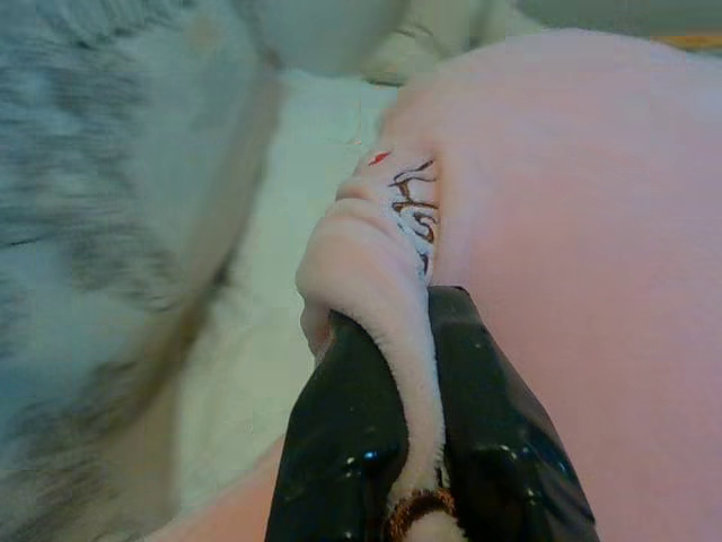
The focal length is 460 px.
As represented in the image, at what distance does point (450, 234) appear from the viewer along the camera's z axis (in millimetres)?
106

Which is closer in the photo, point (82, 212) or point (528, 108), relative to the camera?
point (528, 108)

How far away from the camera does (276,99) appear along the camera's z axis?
0.845 meters

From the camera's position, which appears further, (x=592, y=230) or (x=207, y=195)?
(x=207, y=195)

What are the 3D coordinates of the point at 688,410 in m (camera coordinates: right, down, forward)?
(0.058, 0.025, 0.082)

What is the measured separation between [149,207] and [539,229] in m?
0.336

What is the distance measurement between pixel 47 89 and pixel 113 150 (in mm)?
57

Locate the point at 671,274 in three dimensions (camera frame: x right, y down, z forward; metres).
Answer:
(0.069, 0.001, 0.103)

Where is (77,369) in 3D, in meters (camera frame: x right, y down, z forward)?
(-0.174, 0.060, 0.276)

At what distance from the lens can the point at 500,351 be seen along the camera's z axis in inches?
2.68

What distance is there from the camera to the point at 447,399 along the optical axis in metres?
0.061

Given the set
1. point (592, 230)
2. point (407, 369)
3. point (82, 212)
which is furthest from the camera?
point (82, 212)

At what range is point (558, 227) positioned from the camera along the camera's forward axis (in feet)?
0.369

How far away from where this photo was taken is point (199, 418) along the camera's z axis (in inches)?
14.81

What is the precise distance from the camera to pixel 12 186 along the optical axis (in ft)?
0.820

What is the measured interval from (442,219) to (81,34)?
1.178ft

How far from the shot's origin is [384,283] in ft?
0.245

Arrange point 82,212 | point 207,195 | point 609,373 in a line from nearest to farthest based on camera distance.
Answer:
point 609,373 < point 82,212 < point 207,195

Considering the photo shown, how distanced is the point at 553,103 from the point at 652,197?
4.1 cm

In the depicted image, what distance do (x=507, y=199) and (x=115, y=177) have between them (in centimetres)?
30.9

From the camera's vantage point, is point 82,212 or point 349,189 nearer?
point 349,189

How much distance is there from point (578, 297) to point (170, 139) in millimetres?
424

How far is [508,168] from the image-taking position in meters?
0.122
